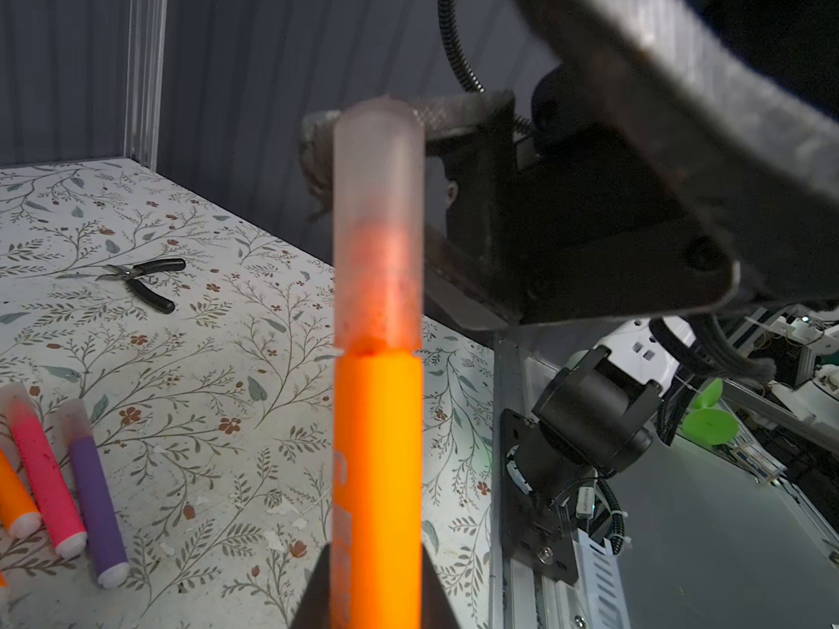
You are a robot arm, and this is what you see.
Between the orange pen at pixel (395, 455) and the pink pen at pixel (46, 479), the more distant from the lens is the pink pen.
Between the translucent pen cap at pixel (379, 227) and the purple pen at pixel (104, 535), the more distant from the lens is the purple pen.
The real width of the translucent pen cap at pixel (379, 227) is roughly 1.4 cm.
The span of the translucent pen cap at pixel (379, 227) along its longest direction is 3.7 cm.
